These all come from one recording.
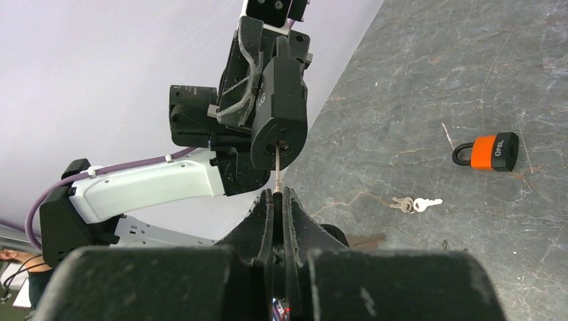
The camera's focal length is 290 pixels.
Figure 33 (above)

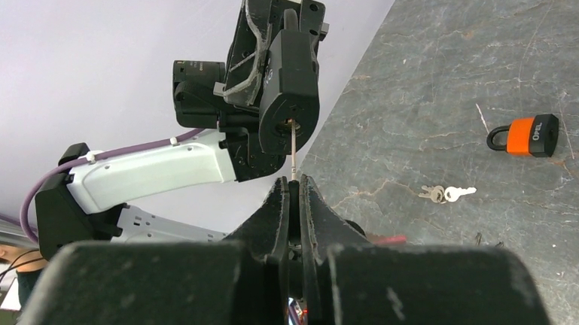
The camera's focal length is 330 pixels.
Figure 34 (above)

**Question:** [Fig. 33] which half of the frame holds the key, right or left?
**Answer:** right

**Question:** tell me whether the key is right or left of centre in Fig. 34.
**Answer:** right

